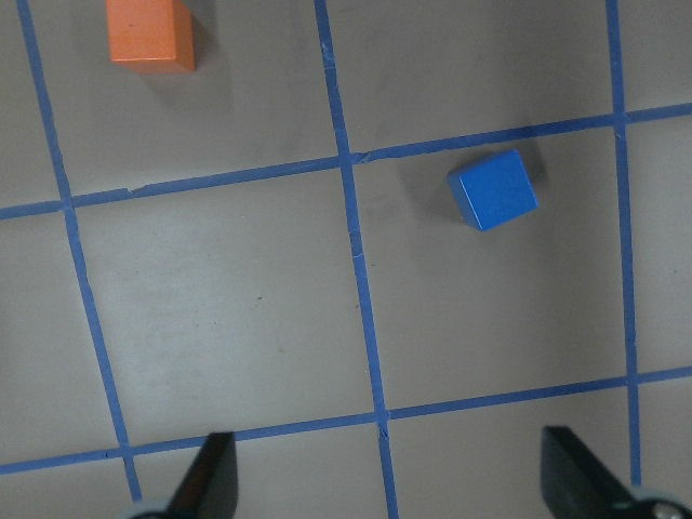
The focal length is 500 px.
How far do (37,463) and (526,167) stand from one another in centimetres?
53.4

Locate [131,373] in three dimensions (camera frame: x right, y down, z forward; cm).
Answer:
(-20.2, 10.6, 46.7)

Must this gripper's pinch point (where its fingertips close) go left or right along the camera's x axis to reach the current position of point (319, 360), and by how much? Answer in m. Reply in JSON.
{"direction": "left", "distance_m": 0.038}

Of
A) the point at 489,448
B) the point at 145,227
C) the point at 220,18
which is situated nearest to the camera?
the point at 220,18

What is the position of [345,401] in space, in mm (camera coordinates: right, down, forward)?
(-3, 134, 473)

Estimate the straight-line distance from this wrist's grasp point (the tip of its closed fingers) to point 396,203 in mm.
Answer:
303

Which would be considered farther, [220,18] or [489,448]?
[489,448]

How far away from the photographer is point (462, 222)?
0.445 metres

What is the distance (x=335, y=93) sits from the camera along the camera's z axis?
42.5 cm

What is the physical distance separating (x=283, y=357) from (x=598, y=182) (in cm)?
32.1

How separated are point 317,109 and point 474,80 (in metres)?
0.135

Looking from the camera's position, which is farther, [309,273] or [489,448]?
[489,448]

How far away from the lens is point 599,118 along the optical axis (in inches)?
16.93

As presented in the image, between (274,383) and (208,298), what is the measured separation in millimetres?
100

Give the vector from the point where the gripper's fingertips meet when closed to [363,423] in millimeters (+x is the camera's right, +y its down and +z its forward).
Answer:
(3, 98, 317)

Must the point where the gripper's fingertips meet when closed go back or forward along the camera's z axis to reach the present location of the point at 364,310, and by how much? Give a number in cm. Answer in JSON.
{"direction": "forward", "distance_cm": 29.8}

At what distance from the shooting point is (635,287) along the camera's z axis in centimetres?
45.6

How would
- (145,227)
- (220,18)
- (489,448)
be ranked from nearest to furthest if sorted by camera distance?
(220,18) < (145,227) < (489,448)

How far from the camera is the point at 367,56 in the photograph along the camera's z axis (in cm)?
42.1

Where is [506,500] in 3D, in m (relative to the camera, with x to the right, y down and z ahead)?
(0.155, 0.236, 0.492)

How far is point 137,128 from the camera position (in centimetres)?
42.9

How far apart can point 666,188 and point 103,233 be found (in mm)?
498

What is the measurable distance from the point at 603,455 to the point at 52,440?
530mm

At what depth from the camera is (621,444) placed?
0.483 meters

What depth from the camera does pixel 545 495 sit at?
14.3 centimetres

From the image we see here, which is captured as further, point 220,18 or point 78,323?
point 78,323

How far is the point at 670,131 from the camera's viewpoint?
432mm
